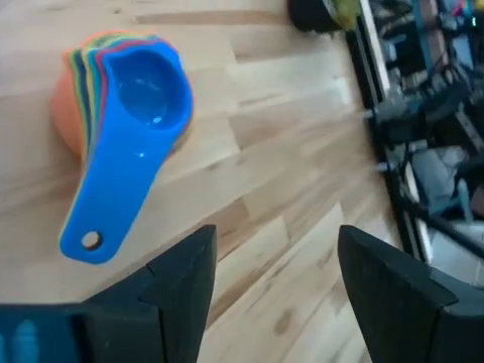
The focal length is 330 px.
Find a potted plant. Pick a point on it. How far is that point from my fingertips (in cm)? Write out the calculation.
Where the fingertips would meet: pixel (282, 241), depth ~ 11.0 cm
Potted plant: pixel (314, 21), depth ~ 44.8 cm
Forward = object depth - fingertip depth = 44.8 - 11.0 = 33.8 cm
Right of the fingertips ~ 7.5 cm
Down from the fingertips ~ -24.4 cm
Distance = sqrt(forward**2 + right**2 + down**2) = sqrt(33.8**2 + 7.5**2 + (-24.4)**2) = 42.4 cm
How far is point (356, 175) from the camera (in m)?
0.565
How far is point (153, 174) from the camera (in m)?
0.189
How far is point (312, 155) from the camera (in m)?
0.462
